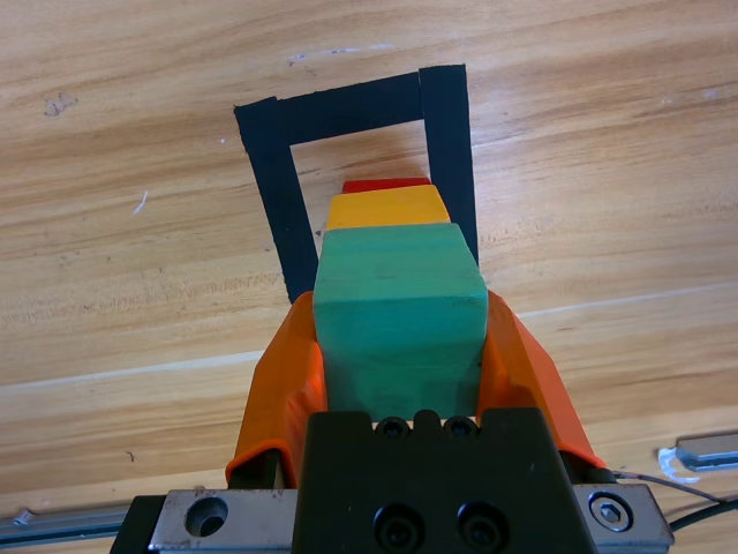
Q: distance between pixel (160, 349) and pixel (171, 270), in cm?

5.3 centimetres.

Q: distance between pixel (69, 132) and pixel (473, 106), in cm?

18.3 centimetres.

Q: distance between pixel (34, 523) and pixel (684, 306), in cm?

45.5 centimetres.

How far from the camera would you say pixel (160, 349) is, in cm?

26.2 centimetres.

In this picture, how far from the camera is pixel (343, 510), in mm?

67 millimetres.

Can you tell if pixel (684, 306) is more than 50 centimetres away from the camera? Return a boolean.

False

